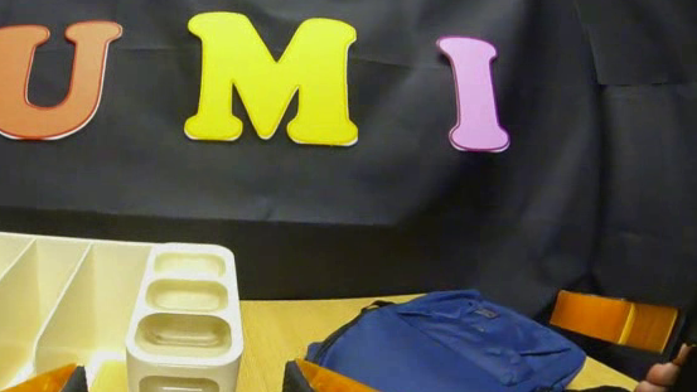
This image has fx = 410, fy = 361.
[request] From where this photo was taken, how far away is the dark blue schoolbag at <450, 353>? Answer in cm.
[reply] Maybe 46.4 cm.
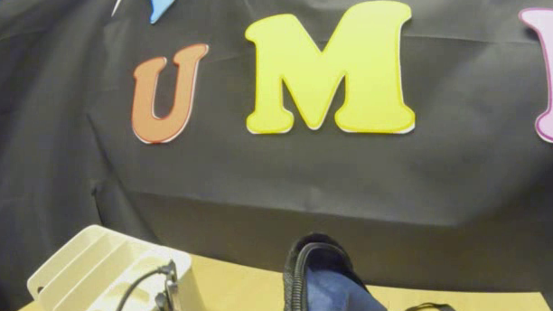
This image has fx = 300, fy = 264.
[request] From where this photo was taken, how far away is the white bookshelf at <112, 299>? Answer in cm.
[reply] Maybe 29.0 cm.
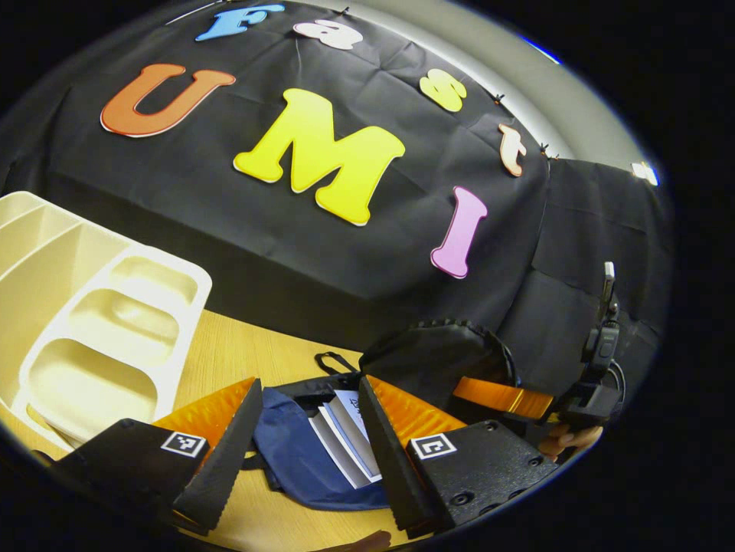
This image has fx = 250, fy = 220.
[request] From where this photo was taken, how far away is the wooden table at <243, 345>? Answer in cm.
[reply] Maybe 41.4 cm.
